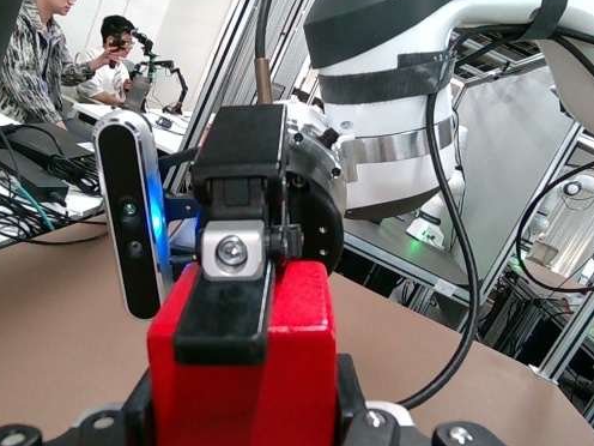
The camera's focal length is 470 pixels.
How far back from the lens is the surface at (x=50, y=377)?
About 51.7 cm.
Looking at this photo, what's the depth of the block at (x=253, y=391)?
Looks like 11.7 cm.
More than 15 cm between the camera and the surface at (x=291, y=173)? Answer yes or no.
yes
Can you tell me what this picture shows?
It shows a close-up of a gripper holding a red block over a brown table, with a white robot arm, a camera-like device with a blue light, and people working in the background.
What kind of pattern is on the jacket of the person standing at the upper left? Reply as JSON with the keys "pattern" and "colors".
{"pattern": "mottled, camouflage-like", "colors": ["grey", "black"]}
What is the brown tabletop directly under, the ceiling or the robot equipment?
The brown tabletop is under the robot equipment.
